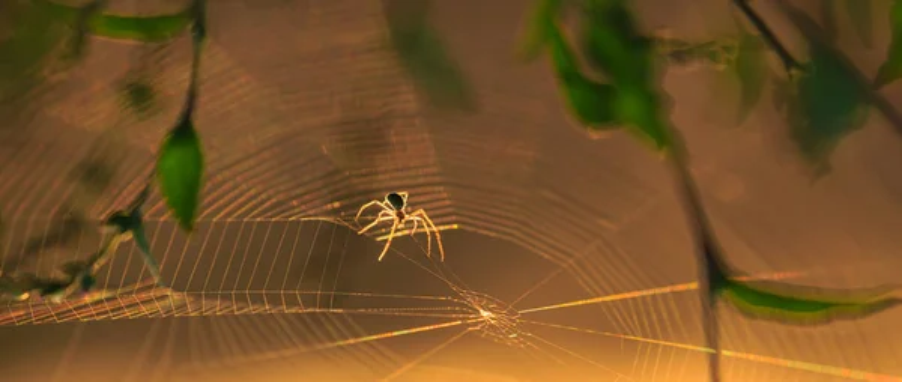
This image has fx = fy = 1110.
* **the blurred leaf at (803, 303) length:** 1.2 inches
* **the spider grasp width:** 0.6 inches
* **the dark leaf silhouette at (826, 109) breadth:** 0.6 inches
